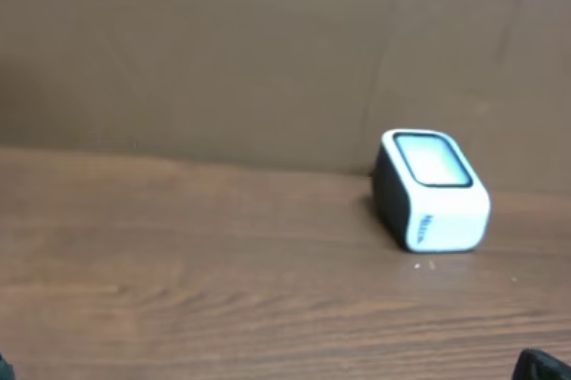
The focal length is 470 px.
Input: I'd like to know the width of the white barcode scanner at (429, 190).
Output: approximately 11.6 cm
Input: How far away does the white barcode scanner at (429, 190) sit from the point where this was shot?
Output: approximately 46.0 cm
